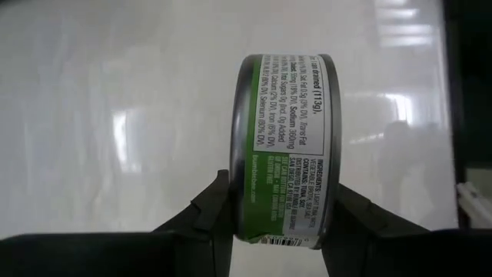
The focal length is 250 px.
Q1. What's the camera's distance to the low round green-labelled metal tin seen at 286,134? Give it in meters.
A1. The z-distance from the camera to the low round green-labelled metal tin seen at 286,134 is 0.072 meters.

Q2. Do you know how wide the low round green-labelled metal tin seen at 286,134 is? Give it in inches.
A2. The low round green-labelled metal tin seen at 286,134 is approximately 1.3 inches in width.

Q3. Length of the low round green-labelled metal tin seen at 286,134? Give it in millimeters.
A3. The true length of the low round green-labelled metal tin seen at 286,134, not its pixel size, is 63 millimeters.

